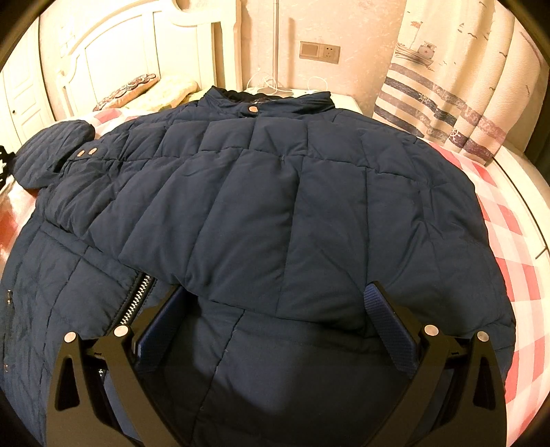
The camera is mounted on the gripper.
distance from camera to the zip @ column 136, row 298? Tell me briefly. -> Roughly 0.102 metres from the viewpoint.
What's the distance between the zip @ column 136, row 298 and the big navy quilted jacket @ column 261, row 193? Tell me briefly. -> About 0.103 metres apart.
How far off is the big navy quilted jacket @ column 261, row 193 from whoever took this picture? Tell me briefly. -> About 0.130 metres.
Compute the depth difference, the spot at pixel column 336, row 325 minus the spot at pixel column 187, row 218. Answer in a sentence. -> I'd say -0.025 metres.
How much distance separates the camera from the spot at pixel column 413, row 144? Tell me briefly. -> Estimated at 0.202 metres.
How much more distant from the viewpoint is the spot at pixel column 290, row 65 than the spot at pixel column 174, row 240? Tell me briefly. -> 0.644 metres, approximately.
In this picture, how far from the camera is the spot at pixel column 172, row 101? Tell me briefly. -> Maybe 0.684 metres.
